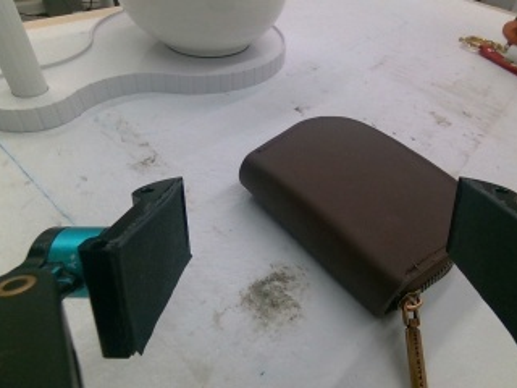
Which one is more distant from the lens: the brown pouch or the white bowl? Answer: The white bowl.
how wide the brown pouch is? (in inches) Roughly is fine. Answer: 4 inches.
Distance from the white bowl at (202, 28) to the brown pouch at (351, 189)? (in inches) Roughly is fine. Answer: 7 inches.
